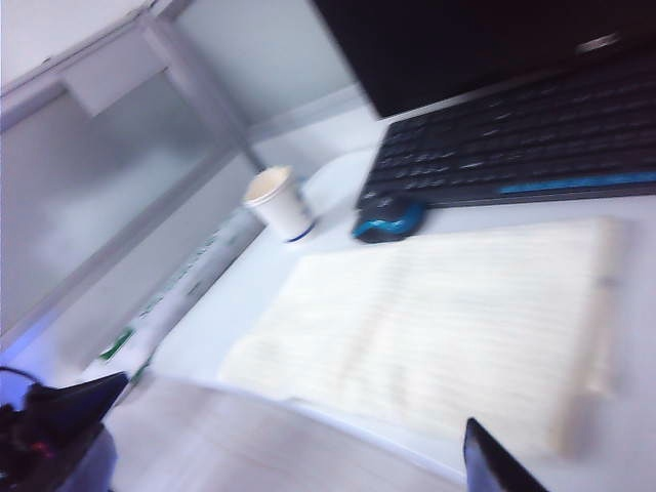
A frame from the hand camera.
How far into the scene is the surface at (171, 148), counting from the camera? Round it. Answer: Around 94 centimetres.
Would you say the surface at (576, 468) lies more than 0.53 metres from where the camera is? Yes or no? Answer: No.
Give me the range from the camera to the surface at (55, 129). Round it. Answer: Around 82 centimetres.
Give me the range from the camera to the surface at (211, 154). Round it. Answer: Around 96 centimetres.
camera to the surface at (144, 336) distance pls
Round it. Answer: Around 73 centimetres.
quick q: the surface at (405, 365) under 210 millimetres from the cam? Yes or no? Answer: No.
